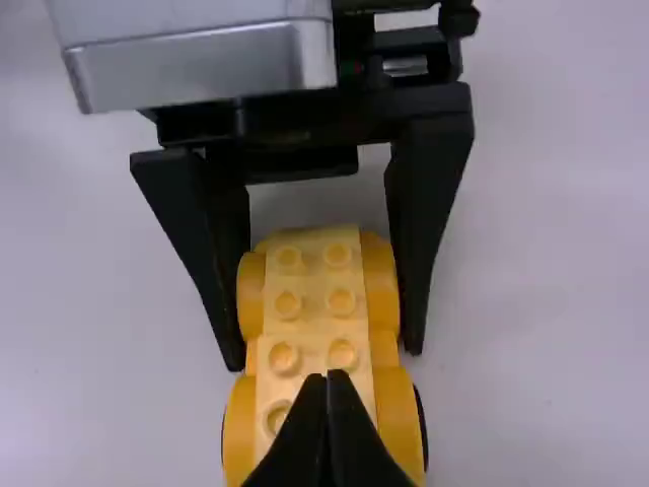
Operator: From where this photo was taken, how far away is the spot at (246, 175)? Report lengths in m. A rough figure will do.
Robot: 0.16 meters
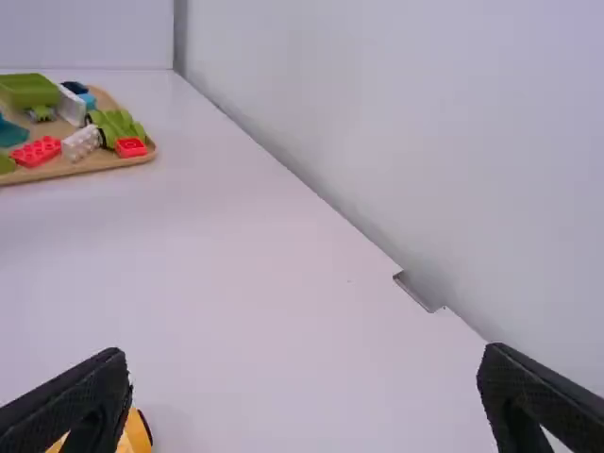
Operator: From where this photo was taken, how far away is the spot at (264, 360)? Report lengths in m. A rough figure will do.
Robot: 0.33 meters
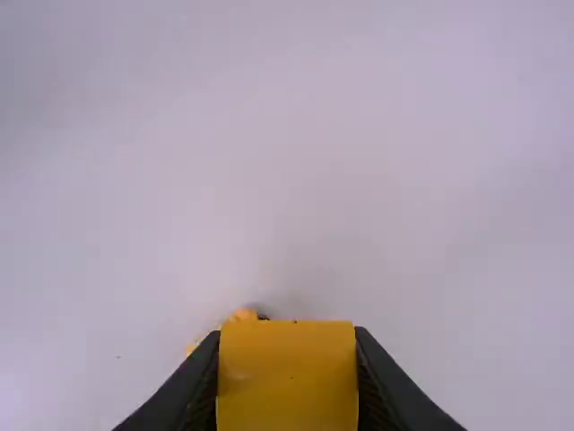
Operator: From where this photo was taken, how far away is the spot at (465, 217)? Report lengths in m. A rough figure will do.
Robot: 0.25 meters
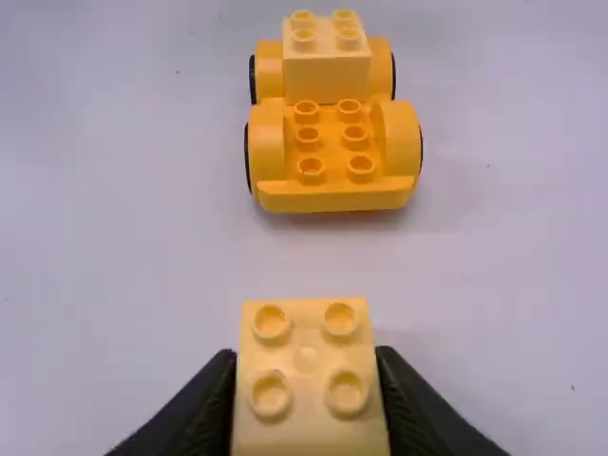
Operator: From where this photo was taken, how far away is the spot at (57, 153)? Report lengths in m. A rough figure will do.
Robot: 0.16 meters
